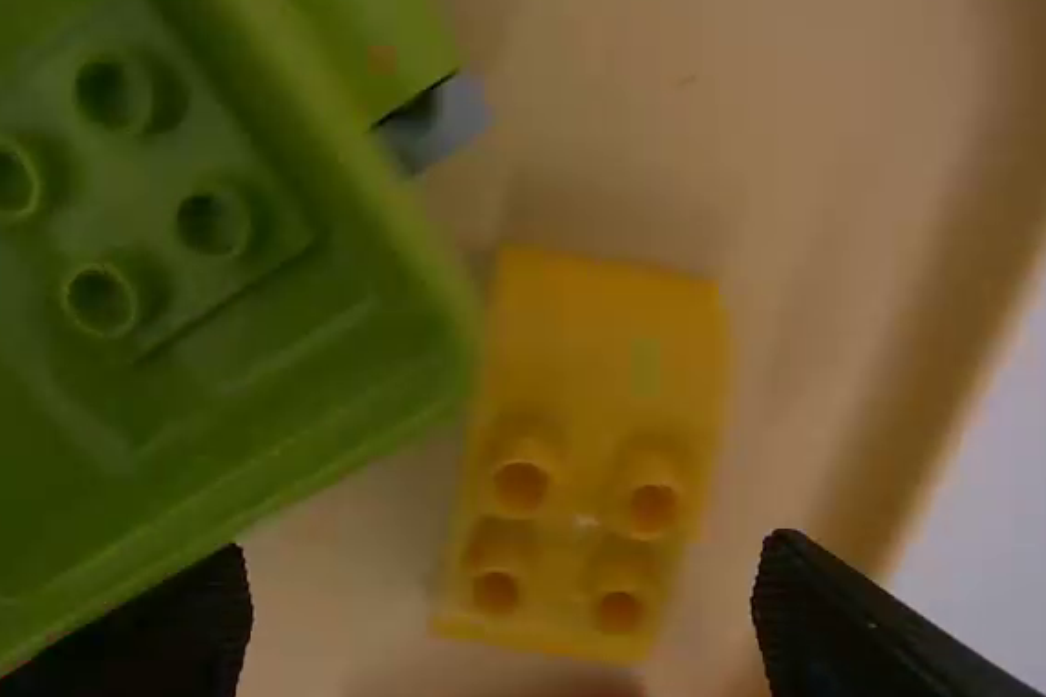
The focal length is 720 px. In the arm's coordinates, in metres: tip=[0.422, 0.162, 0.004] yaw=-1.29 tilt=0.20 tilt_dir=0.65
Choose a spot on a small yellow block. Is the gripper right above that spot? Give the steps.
Small yellow block: at (604, 374)
Going straight down, the gripper lands at: (506, 555)
Gap right in the image ≈ 0.013 m
Gap up in the image ≈ 0.026 m
Image right, in the arm's axes = (cos(yaw), sin(yaw)) = (cos(-1.29), sin(-1.29)) = (0.277, -0.961)
Image up, in the arm's axes = (-sin(yaw), cos(yaw)) = (0.961, 0.277)
Move = gap right · image right + gap up · image up = 0.013 · (0.277, -0.961) + 0.026 · (0.961, 0.277) = (0.029, -0.005) m
Goal = tip + move = (0.422, 0.162) + (0.029, -0.005) = (0.451, 0.157) m
Length of the move = √(0.029² + (-0.005)²) = 0.029 m
Lined up (within 0.02 m)? 0.029 ≥ 0.02, so no
